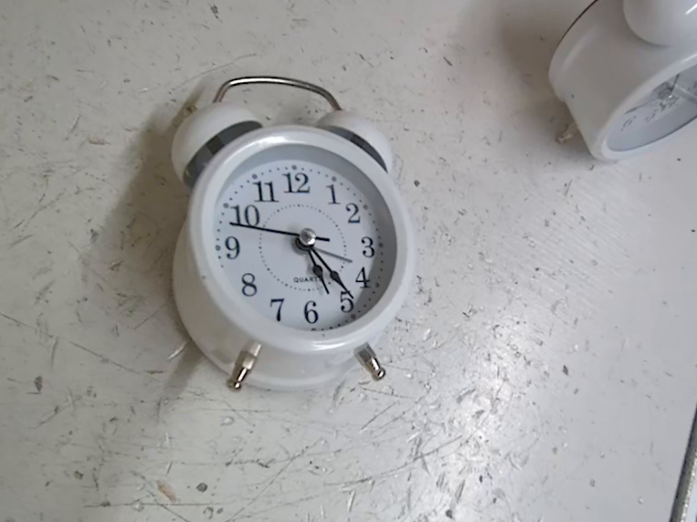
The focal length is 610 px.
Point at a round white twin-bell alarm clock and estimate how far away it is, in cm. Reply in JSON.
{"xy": [292, 253], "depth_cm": 21.7}
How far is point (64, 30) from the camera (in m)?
0.240
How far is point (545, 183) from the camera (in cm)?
31.1
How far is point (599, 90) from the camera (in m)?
0.274
